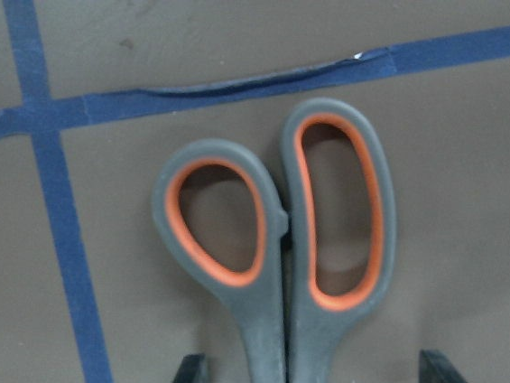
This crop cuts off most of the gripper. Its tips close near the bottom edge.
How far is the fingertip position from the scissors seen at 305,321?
3.0 centimetres.
